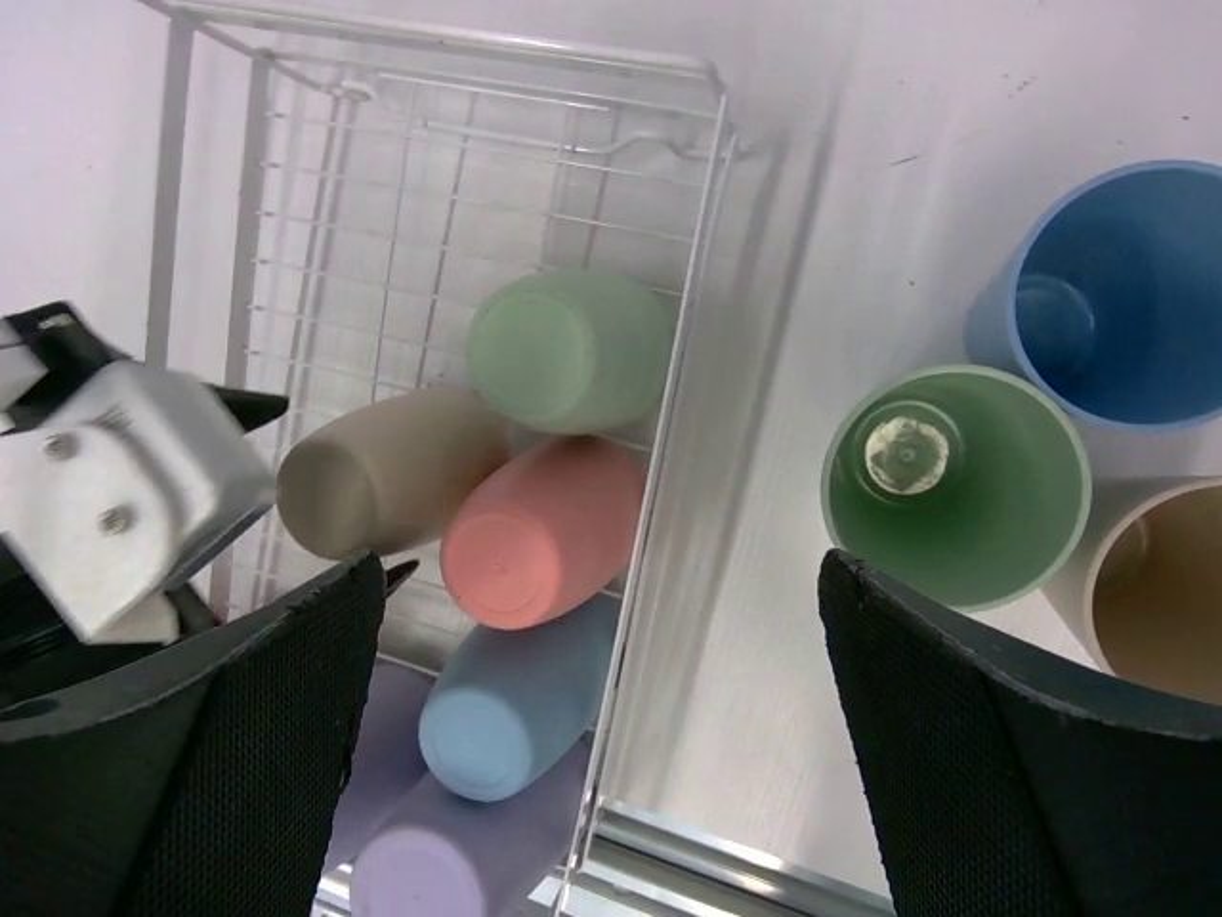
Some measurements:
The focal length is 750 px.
1. Is the width of the green cup located at (x=566, y=344) larger than 11 cm? Yes or no?
No.
2. Does the beige cup located at (x=379, y=482) exceed the width that fits between gripper fingers opened to 20 cm? Yes or no?
No.
3. In the wrist camera's frame, what's the left/right, up/down and forward/back translation from the green cup located at (x=566, y=344) to the blue cup located at (x=1104, y=306)? Round it.
24 cm right / 3 cm up / 7 cm forward.
4. What 3D move in camera directions (left/right, up/down, forward/back) takes the blue cup located at (x=1104, y=306) to the position of the beige cup located at (x=379, y=482)? Round it.
32 cm left / 8 cm down / 4 cm back.
